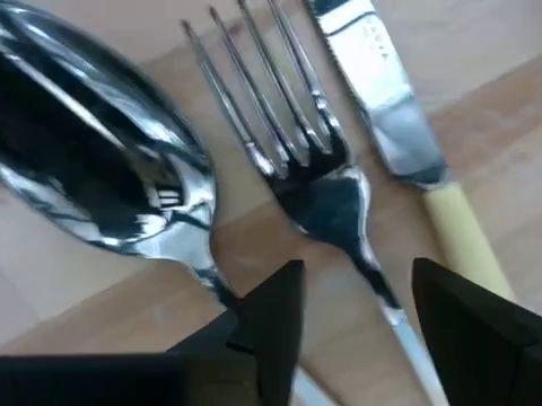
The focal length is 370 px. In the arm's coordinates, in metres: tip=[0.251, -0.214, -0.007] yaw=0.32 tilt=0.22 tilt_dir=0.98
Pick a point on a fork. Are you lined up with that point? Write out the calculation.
Fork: pixel (315, 179)
Spot straight below the gripper: (352, 268)
Gap right in the picture ≈ -0.011 m
Gap up in the picture ≈ 0.028 m
Picture right, in the arm's axes = (cos(yaw), sin(yaw)) = (cos(0.32), sin(0.32)) = (0.949, 0.315)
Picture up, in the arm's axes = (-sin(yaw), cos(yaw)) = (-0.315, 0.949)
Move = gap right * picture right + gap up * picture up = -0.011 * (0.949, 0.315) + 0.028 * (-0.315, 0.949) = (-0.019, 0.023) m
Target = tip + move = (0.251, -0.214) + (-0.019, 0.023) = (0.232, -0.191) m
Distance to move = sqrt((-0.019)^2 + 0.023^2) = 0.030 m
Lined up (within 0.02 m)? 0.030 >= 0.02, so no
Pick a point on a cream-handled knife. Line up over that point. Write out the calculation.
Cream-handled knife: pixel (351, 26)
Spot straight below the gripper: (352, 268)
Gap right in the picture ≈ 0.000 m
Gap up in the picture ≈ 0.069 m
Picture right, in the arm's axes = (cos(yaw), sin(yaw)) = (cos(0.32), sin(0.32)) = (0.949, 0.315)
Picture up, in the arm's axes = (-sin(yaw), cos(yaw)) = (-0.315, 0.949)
Move = gap right * picture right + gap up * picture up = 0.000 * (0.949, 0.315) + 0.069 * (-0.315, 0.949) = (-0.022, 0.065) m
Target = tip + move = (0.251, -0.214) + (-0.022, 0.065) = (0.229, -0.149) m
Distance to move = sqrt((-0.022)^2 + 0.065^2) = 0.069 m
Already lined up (within 0.02 m)? 0.069 >= 0.02, so no
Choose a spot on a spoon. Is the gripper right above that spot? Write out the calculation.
Spoon: pixel (80, 135)
Spot straight below the gripper: (352, 268)
Gap right in the picture ≈ -0.063 m
Gap up in the picture ≈ 0.041 m
Picture right, in the arm's axes = (cos(yaw), sin(yaw)) = (cos(0.32), sin(0.32)) = (0.949, 0.315)
Picture up, in the arm's axes = (-sin(yaw), cos(yaw)) = (-0.315, 0.949)
Move = gap right * picture right + gap up * picture up = -0.063 * (0.949, 0.315) + 0.041 * (-0.315, 0.949) = (-0.073, 0.019) m
Target = tip + move = (0.251, -0.214) + (-0.073, 0.019) = (0.178, -0.195) m
Distance to move = sqrt((-0.073)^2 + 0.019^2) = 0.075 m
Lined up (within 0.02 m)? 0.075 >= 0.02, so no
